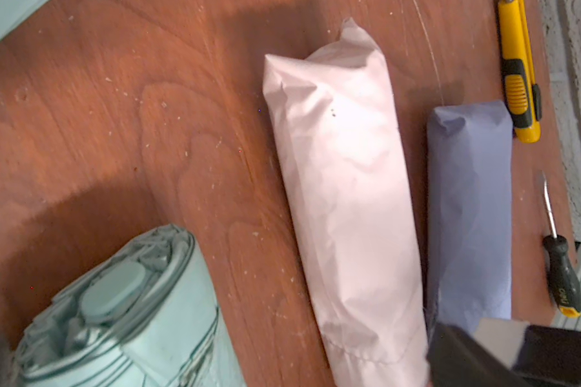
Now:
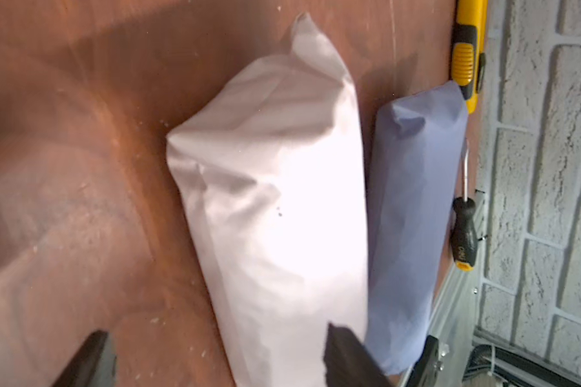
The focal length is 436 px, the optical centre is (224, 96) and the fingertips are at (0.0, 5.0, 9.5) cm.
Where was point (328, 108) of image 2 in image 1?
[363, 58]
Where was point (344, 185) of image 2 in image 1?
[379, 112]
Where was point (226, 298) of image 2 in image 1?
[301, 196]
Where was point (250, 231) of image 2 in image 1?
[315, 129]
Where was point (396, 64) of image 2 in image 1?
[442, 86]
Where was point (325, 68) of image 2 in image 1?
[363, 44]
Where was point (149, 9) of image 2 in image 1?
[243, 24]
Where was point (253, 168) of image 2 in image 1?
[314, 77]
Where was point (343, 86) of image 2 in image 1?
[374, 50]
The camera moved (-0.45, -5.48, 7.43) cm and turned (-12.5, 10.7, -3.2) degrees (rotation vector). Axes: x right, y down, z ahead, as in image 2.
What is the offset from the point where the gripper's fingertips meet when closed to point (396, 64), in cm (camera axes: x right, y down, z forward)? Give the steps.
Same point in image 1: (442, 86)
Lens distortion: small
With the camera's turn undone = (442, 86) rotated by (12.5, -10.7, 3.2) degrees = (355, 2)
Parallax in y = 2 - 64 = -62 px
Pixels from centre = 2 - 96 = -94 px
Depth = (focal length * move down - pixels from centre * move ahead) / parallax = (436 * (-5.48) - (-94) * 7.43) / (-62) = (-2389.28 - (-698.42)) / (-62) = -1690.86 / (-62) = 27.3 cm
Right of the camera = (x - centre x) * depth / focal length = (396 - 224) * 27.3 / 436 = 10.8 cm
Down from the camera = (y - centre y) * depth / focal length = (64 - 96) * 27.3 / 436 = -2.0 cm
Offset = (right, down, depth) - fingertips = (10.8, -2.0, 27.3) - (0.0, 5.0, 9.5) = (10.8, -7.0, 17.8) cm
If I closed now, would that point be between the fingertips? no
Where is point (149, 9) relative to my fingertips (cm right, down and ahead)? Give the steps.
Same point in image 1: (243, 24)
Lens distortion: small
With the camera's turn undone = (243, 24) rotated by (12.5, -10.7, 3.2) degrees = (167, -82)
Parallax in y = -82 - 9 = -91 px
Pixels from centre = -82 - 96 = -178 px
Depth = (focal length * move down - pixels from centre * move ahead) / parallax = (436 * (-5.48) - (-178) * 7.43) / (-91) = (-2389.28 - (-1322.54)) / (-91) = -1066.74 / (-91) = 11.7 cm
Right of the camera ~ -2.0 cm
Down from the camera ~ -2.2 cm
Offset = (right, down, depth) - fingertips = (-2.0, -2.2, 11.7) - (0.0, 5.0, 9.5) = (-2.0, -7.2, 2.2) cm
If I closed now, would that point be between the fingertips? no
